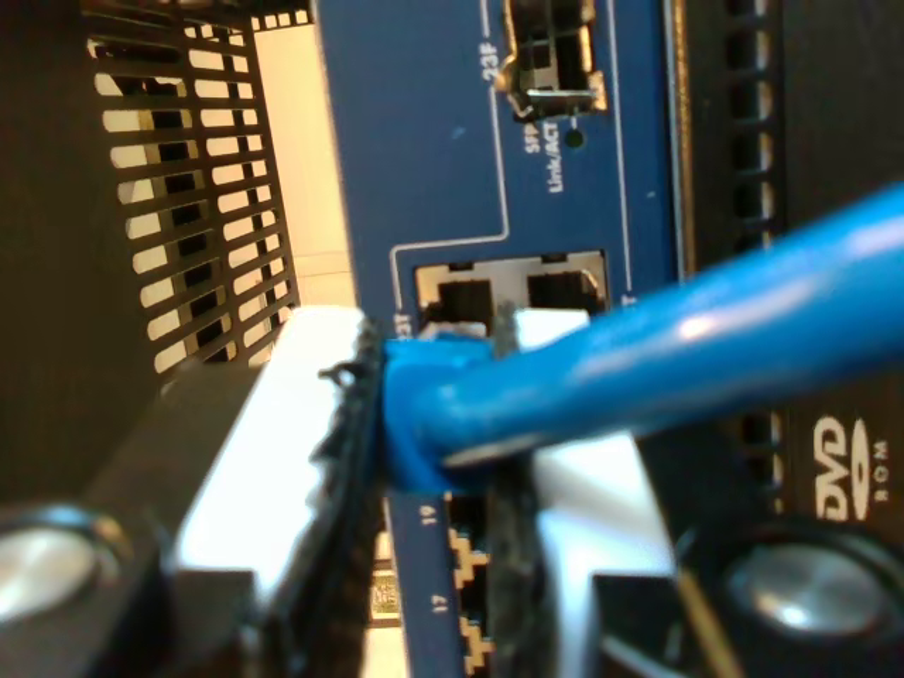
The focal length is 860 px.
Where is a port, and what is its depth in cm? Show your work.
Pixel: (551, 78)
Edges: (504, 62), (594, 51)
Size in the image = √((594 - 504)² + (62 - 51)²) = 91 px
Real size ≈ 1.1 cm
Distance = focal length · real size / size in the image = 860 · 1.1 / 91 = 10.4 cm
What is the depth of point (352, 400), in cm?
8.6
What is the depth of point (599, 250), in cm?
11.6
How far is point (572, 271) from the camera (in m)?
0.117
